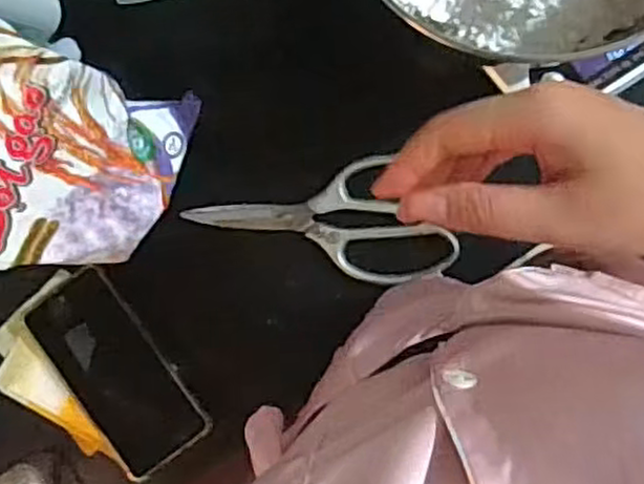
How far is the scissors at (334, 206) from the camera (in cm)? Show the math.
Opposite edges: (181, 213), (459, 252)
Actual size across the line of sight ≈ 21.1 cm
Size in pixels = √((459 - 181)² + (252 - 213)²) = 281 px
Focal length ≈ 740 px
Depth = focal length × actual size / size in pixels = 740 × 21.1 / 281 = 55.6 cm
